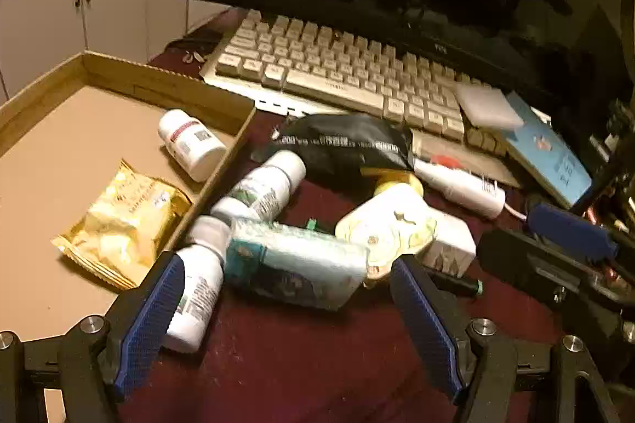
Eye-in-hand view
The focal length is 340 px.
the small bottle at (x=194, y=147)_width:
3.2 centimetres
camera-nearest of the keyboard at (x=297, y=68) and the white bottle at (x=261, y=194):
the white bottle
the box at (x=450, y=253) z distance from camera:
21.3 centimetres
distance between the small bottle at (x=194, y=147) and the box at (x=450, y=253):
19.5 centimetres
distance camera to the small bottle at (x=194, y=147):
23.1 centimetres
